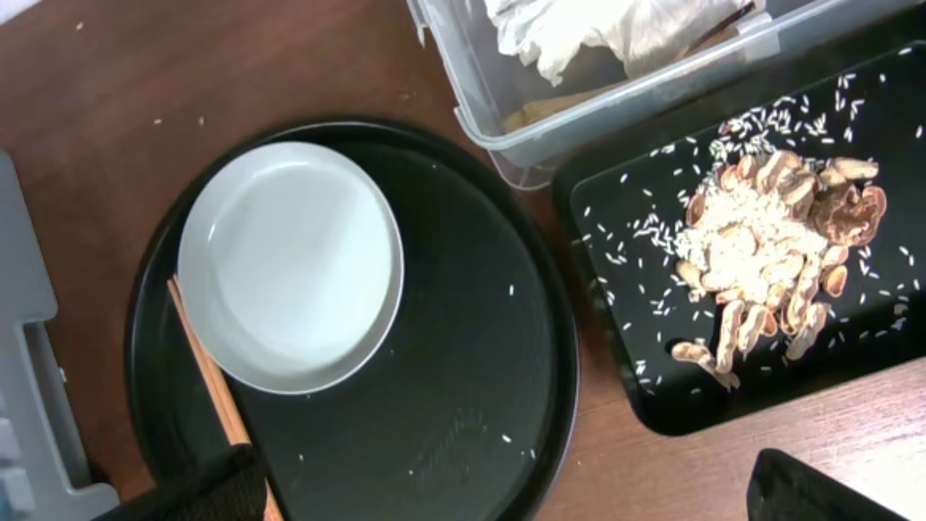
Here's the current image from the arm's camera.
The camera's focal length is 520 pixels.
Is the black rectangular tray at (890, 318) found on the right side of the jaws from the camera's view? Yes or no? Yes.
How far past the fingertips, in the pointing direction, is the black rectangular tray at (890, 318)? 21.5 centimetres.
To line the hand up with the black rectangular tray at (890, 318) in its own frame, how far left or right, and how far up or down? 24.3 centimetres right, 8.3 centimetres down.
